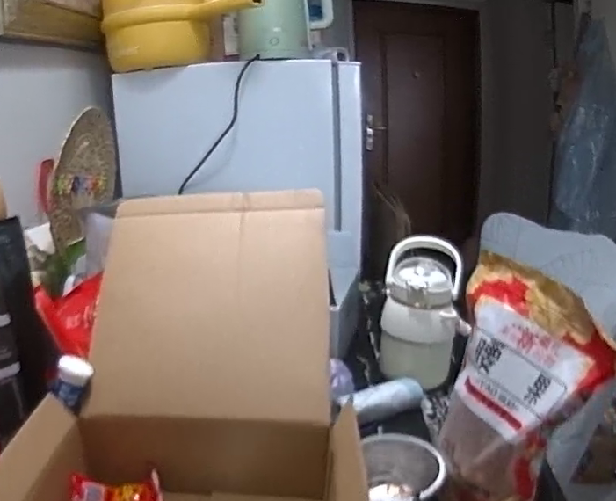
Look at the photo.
1. How much distance separates the camera from the open cardboard box near x=350, y=490? Give it in feet. Tell me briefly.
Around 1.1 ft.
2. Depth estimate for the metal cup near x=402, y=481, please. Give it in feet. Answer in a sentence.
It's about 1.6 ft away.
3. How much distance lies between the open cardboard box near x=350, y=490 and the metal cup near x=402, y=481, point to point? Give it in feet. Answer in a sentence.
The distance is about 0.5 ft.
4. Depth to the white kettle near x=420, y=314, please. Give it in feet. Answer in a sentence.
Its depth is about 2.2 ft.
5. Distance from the white kettle near x=420, y=314 to the spot at pixel x=444, y=72? Give it in feet. Tell me briefly.
11.4 ft
6. How far is the spot at pixel x=410, y=2 from where the picture was taken? Give it in feet. Tell me briefly.
11.8 ft from the camera.
7. The spot at pixel x=595, y=132 is less than 4 ft from camera, true?
No
8. What's the camera depth reading for the spot at pixel x=615, y=242? Give it in feet. Tell me briefly.
Roughly 6.1 ft from the viewpoint.
